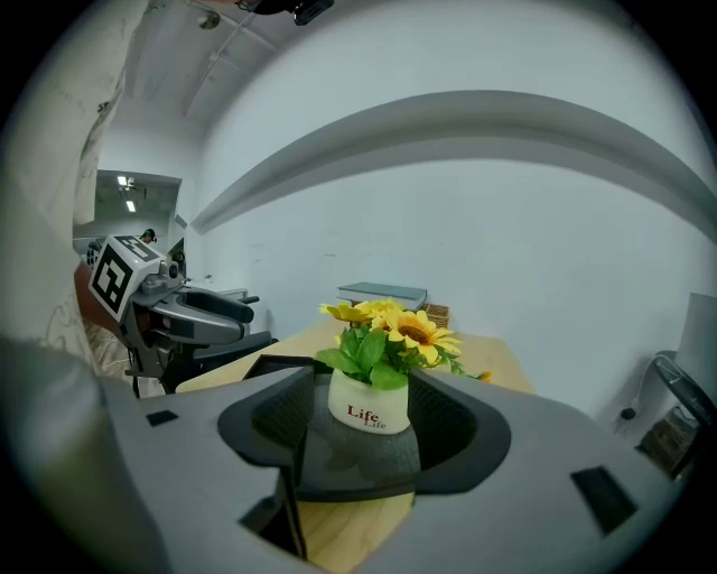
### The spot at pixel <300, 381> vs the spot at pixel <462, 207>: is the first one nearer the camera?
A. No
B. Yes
B

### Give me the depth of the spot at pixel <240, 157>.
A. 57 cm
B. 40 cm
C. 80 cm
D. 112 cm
C

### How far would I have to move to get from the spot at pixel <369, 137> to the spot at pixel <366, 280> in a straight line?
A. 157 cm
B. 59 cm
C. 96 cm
B

